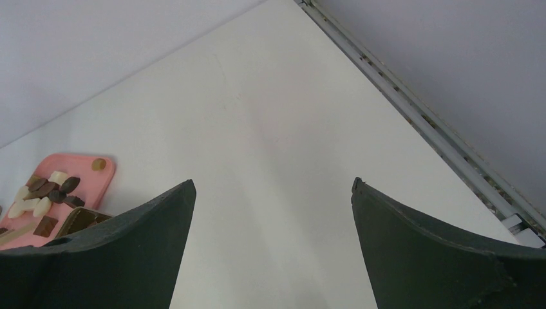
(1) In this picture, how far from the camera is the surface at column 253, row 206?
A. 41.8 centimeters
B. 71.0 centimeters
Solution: A
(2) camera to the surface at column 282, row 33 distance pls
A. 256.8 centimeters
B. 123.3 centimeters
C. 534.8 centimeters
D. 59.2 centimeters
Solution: D
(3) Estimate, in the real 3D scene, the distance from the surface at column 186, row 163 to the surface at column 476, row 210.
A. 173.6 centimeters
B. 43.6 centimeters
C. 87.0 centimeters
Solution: B
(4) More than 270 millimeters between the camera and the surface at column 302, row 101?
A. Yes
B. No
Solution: A
